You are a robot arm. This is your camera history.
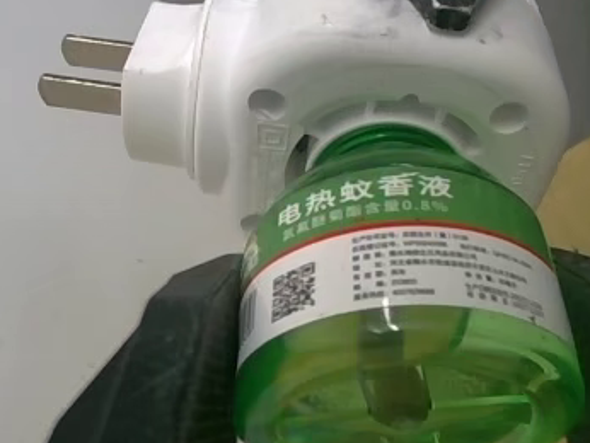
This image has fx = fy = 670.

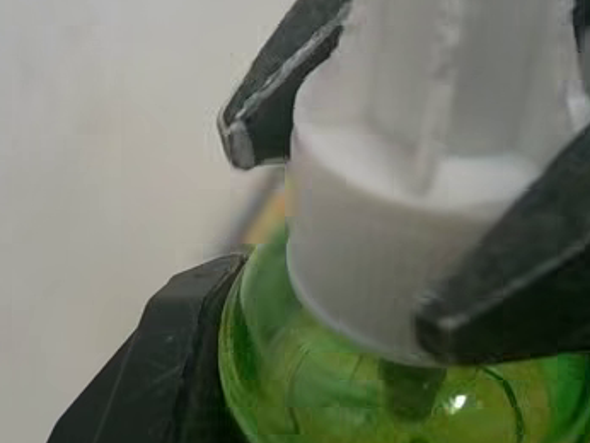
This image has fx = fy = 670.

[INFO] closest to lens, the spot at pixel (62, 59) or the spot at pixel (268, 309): The spot at pixel (268, 309)
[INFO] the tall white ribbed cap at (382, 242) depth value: 2.2 inches
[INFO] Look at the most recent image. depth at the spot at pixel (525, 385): 2.5 inches
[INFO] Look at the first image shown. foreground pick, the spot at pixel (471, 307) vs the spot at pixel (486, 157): The spot at pixel (471, 307)
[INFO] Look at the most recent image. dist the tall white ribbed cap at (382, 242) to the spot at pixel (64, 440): 1.3 inches
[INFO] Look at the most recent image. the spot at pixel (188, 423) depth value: 2.4 inches
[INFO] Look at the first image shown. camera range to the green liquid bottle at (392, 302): 2.6 inches
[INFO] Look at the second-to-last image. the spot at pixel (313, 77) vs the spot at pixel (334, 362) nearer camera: The spot at pixel (334, 362)
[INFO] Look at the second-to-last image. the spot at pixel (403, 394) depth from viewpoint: 2.9 inches
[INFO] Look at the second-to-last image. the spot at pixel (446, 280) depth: 2.7 inches
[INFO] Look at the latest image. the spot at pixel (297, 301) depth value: 2.6 inches
